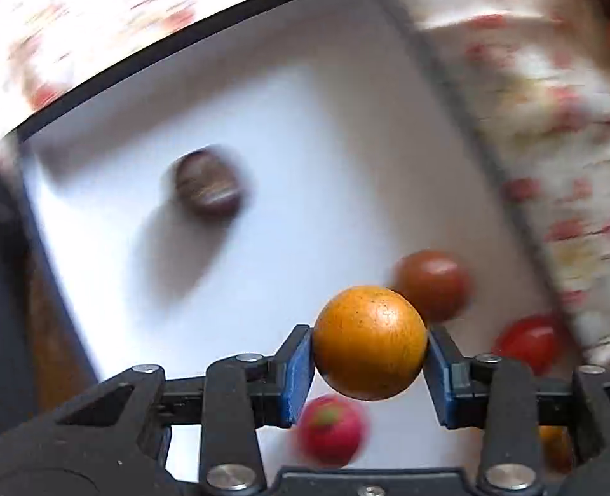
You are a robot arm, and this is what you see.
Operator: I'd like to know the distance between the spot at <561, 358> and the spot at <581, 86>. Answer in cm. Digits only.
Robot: 14.3
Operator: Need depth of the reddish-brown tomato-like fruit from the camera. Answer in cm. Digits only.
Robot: 20.8
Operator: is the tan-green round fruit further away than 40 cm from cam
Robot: Tan-green round fruit not found
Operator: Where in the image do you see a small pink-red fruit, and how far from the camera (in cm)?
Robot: <332, 430>, 19.9 cm
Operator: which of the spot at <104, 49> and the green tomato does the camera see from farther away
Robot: Green tomato not visible
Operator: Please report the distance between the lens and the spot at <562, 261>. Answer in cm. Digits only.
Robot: 21.4
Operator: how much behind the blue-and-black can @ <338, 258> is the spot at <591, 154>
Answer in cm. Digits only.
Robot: Not in this picture
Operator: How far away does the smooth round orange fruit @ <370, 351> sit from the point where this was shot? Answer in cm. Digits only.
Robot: 12.7
